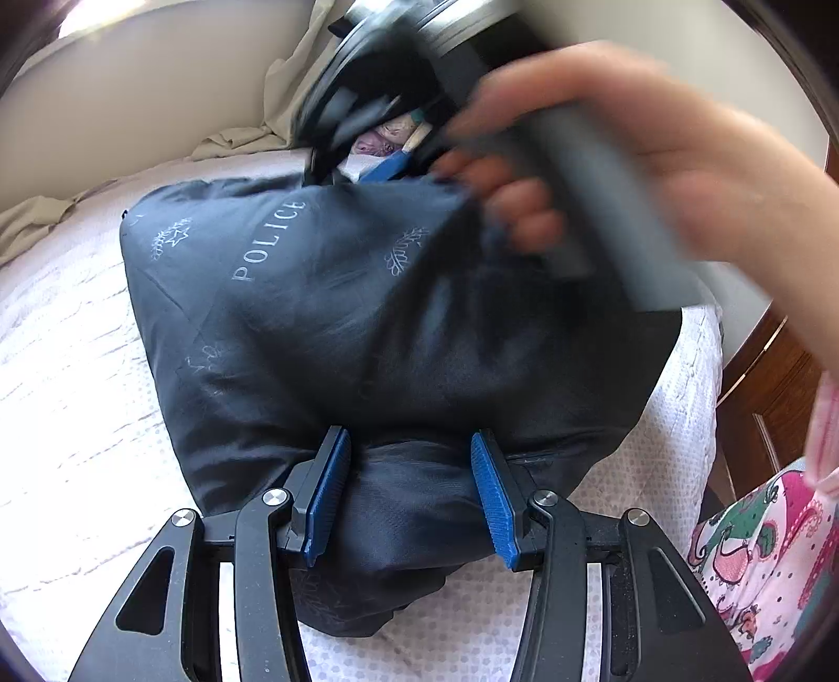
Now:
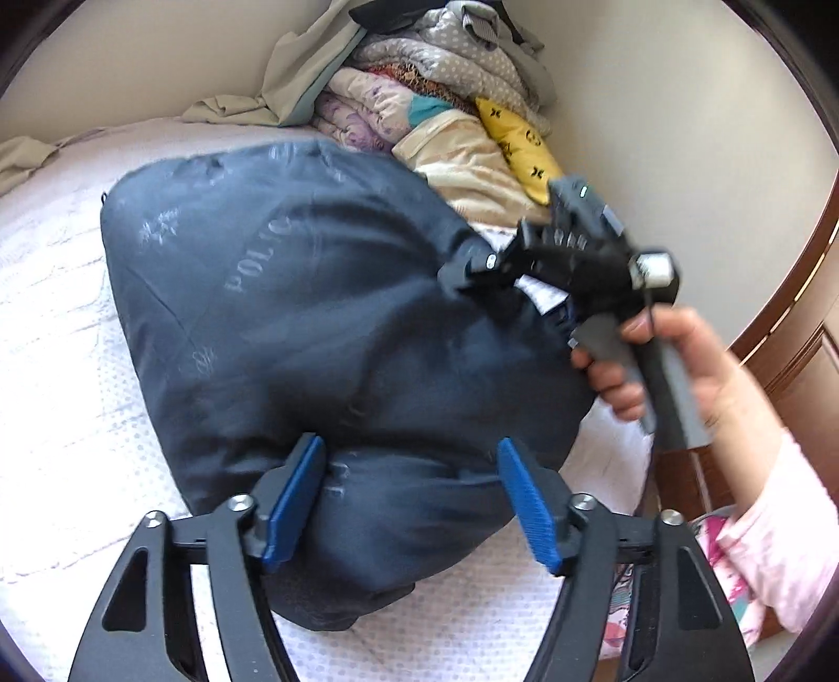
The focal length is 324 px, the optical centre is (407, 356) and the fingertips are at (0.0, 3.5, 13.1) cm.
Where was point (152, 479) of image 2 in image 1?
[174, 482]
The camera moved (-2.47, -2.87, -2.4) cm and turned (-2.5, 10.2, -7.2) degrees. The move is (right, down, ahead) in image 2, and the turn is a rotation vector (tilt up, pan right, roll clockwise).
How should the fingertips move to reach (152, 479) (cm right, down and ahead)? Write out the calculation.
In image 1: (174, 482)
Lens distortion: too large to triangulate
Depth ~ 12.1 cm
Right of the camera ~ -13.4 cm
Down from the camera ~ 6.5 cm
Offset = (right, down, depth) - fingertips = (-13.4, 6.5, 12.1) - (0.0, 3.5, 13.1) = (-13.4, 3.0, -1.0) cm
If I closed now, would that point be between the fingertips? no
